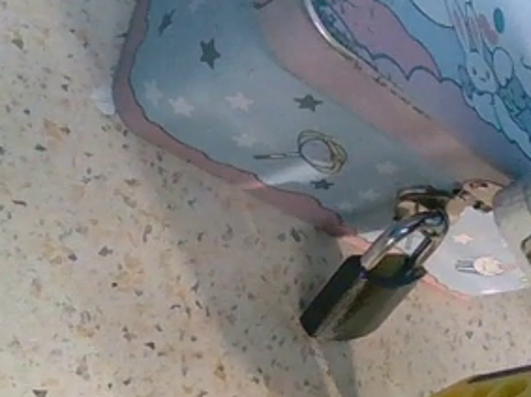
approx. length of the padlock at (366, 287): 5.1 cm
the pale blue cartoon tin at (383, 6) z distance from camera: 16.1 cm
